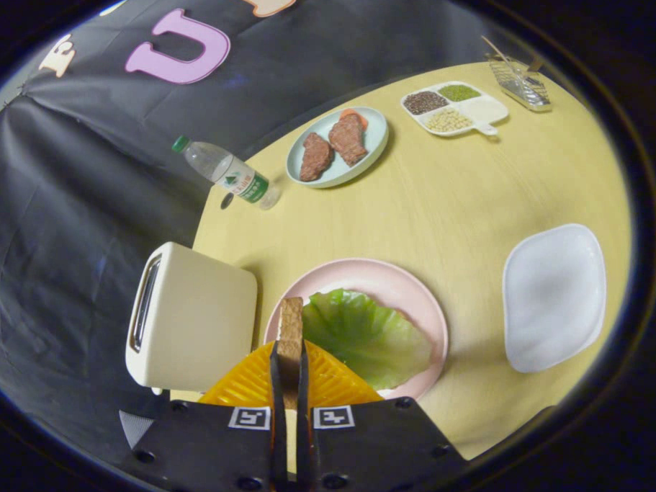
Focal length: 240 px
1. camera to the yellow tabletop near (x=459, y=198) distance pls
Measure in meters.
approximately 0.246 meters
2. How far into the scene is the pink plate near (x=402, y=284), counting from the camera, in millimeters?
approximately 225 millimeters
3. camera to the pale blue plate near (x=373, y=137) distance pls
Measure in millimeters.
approximately 357 millimeters
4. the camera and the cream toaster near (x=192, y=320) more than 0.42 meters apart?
no
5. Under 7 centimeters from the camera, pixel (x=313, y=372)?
no
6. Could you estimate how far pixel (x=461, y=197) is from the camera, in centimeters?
approximately 24.6 centimeters
